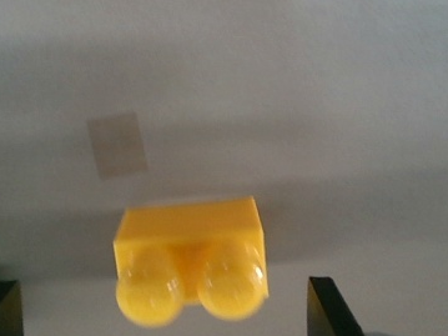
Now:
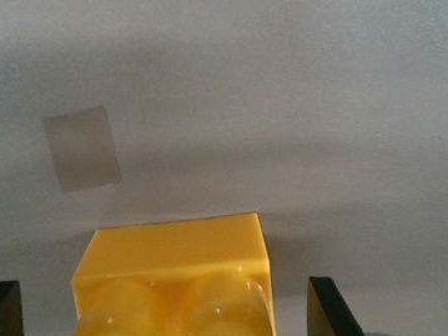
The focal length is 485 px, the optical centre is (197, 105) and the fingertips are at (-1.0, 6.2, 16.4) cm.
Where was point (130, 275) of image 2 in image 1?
[157, 241]
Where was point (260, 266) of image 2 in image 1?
[256, 236]
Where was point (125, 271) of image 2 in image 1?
[153, 238]
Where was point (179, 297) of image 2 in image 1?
[194, 257]
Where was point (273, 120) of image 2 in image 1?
[268, 118]
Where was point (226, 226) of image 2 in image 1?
[229, 206]
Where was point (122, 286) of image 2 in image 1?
[151, 249]
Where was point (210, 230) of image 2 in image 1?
[216, 208]
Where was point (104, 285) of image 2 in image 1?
[137, 248]
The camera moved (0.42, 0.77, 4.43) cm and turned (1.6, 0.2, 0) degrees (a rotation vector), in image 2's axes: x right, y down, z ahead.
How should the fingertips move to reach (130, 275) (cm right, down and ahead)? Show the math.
Same point in image 1: (157, 241)
Lens distortion: small
Corrected for the turn = (157, 241) rotated by (-1.6, -0.2, 0) degrees = (155, 256)
Disparity in x = 155 − 130 = 25 px
Pixels from centre = 155 − 197 = -42 px
Depth = (focal length × move right − pixels from centre × move ahead) / disparity = (485 × 0.42 − (-42) × 4.43) / 25 = (203.7 − (-186.06)) / 25 = 389.76 / 25 = 15.6 cm
Right of the camera = (x − centre x) × depth / focal length = (130 − 197) × 15.6 / 485 = -2.2 cm
Down from the camera = (y − centre y) × depth / focal length = (275 − 105) × 15.6 / 485 = 5.5 cm
Offset = (right, down, depth) − fingertips = (-2.2, 5.5, 15.6) − (-1.0, 6.2, 16.4) = (-1.2, -0.7, -0.8) cm
Is that point where the fingertips would close? yes
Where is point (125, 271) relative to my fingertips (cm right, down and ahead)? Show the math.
Same point in image 1: (153, 238)
Lens distortion: small
Corrected for the turn = (153, 238) rotated by (-1.6, -0.2, 0) degrees = (151, 253)
Disparity in x = 151 − 125 = 26 px
Pixels from centre = 151 − 197 = -46 px
Depth = (focal length × move right − pixels from centre × move ahead) / disparity = (485 × 0.42 − (-46) × 4.43) / 26 = (203.7 − (-203.78)) / 26 = 407.48 / 26 = 15.7 cm
Right of the camera = (x − centre x) × depth / focal length = (125 − 197) × 15.7 / 485 = -2.3 cm
Down from the camera = (y − centre y) × depth / focal length = (271 − 105) × 15.7 / 485 = 5.4 cm
Offset = (right, down, depth) − fingertips = (-2.3, 5.4, 15.7) − (-1.0, 6.2, 16.4) = (-1.3, -0.8, -0.7) cm
Is that point where the fingertips would close? yes
